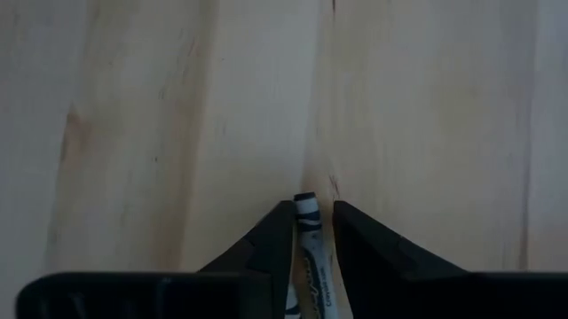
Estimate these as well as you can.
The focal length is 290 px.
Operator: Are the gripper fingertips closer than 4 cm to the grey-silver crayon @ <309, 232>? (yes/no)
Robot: Yes.
